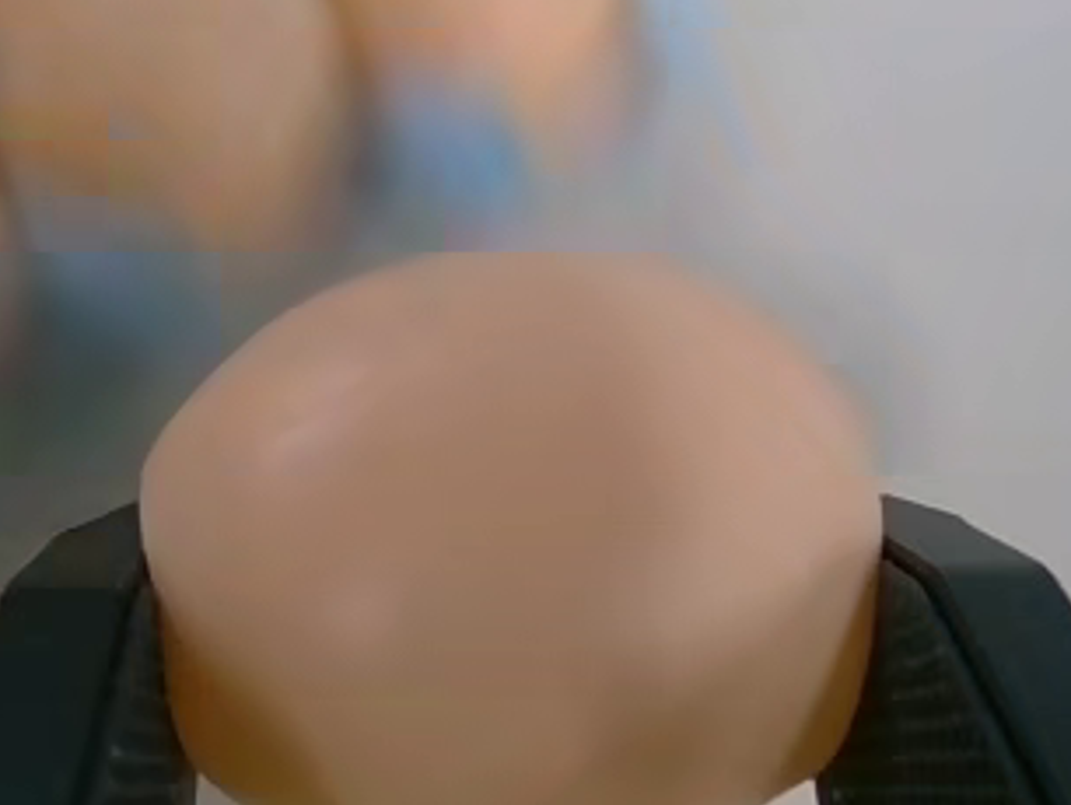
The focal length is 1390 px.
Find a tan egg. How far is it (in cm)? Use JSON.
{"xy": [509, 533], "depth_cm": 7.6}
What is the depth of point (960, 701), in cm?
6.9
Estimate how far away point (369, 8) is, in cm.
17.6
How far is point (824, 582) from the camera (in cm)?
7.9
